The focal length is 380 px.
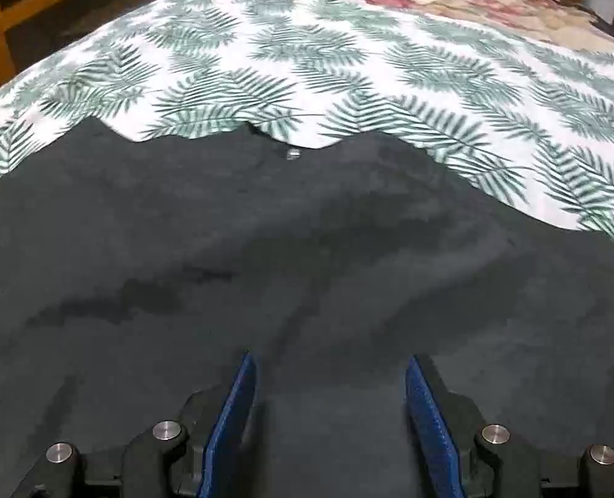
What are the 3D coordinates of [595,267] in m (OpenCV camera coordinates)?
(0.192, 0.010, 0.200)

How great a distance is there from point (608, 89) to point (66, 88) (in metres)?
0.80

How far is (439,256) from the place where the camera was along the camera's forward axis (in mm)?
185

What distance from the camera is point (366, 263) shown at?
18.5 centimetres

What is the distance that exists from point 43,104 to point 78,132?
163mm

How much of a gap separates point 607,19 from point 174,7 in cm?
180.6

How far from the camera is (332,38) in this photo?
48.6 centimetres

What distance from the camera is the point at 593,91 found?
42.2cm

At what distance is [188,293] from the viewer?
18.1 centimetres

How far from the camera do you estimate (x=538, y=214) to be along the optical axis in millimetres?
252

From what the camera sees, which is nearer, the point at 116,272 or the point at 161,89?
the point at 116,272

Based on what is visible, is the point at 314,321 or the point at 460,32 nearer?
the point at 314,321

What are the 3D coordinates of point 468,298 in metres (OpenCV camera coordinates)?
(0.080, 0.024, 0.175)

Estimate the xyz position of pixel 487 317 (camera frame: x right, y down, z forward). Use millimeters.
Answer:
(90, 34, 172)

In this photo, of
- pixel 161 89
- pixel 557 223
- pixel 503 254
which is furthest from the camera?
pixel 161 89

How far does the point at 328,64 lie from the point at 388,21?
0.824ft

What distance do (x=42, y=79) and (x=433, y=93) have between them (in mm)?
618

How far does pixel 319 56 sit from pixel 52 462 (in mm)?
477

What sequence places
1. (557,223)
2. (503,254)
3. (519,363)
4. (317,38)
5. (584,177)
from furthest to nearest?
(317,38) → (584,177) → (557,223) → (503,254) → (519,363)

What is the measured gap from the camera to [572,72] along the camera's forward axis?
0.47m

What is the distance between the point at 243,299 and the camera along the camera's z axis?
17.7 cm

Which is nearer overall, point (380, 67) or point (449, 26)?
point (380, 67)

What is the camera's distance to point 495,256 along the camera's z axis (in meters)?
0.19
